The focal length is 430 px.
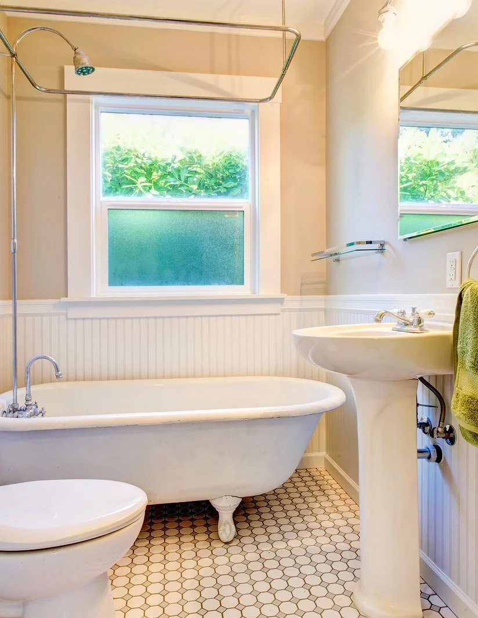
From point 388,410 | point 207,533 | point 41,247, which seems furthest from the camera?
point 41,247

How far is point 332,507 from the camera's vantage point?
2.06 meters

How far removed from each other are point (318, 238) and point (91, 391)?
1.53 m

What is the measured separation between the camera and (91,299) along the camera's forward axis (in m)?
2.27

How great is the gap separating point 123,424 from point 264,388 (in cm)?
92

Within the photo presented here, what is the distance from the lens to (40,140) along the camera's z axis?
228cm

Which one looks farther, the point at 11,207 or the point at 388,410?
the point at 11,207

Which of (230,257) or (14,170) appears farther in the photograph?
(230,257)

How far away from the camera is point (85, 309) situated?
2299 mm

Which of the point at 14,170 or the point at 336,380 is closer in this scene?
the point at 14,170

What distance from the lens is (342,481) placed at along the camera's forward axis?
7.41 ft

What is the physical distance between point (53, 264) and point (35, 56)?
1103 mm

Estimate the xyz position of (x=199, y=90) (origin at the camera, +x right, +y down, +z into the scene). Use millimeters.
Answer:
(-216, -1206, 2352)

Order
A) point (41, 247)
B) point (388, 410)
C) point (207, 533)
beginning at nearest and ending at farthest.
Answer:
point (388, 410), point (207, 533), point (41, 247)

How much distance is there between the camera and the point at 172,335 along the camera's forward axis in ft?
7.83

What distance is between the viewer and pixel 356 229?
2.12 m

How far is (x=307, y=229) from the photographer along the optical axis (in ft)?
8.27

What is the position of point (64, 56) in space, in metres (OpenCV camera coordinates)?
(-0.93, -1.35, 2.27)

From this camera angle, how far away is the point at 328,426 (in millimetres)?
2506

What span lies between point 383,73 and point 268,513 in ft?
6.68

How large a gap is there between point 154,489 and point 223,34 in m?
2.37

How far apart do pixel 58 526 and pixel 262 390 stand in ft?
4.46

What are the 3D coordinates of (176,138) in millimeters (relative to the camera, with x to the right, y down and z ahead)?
(-365, -992, 2473)
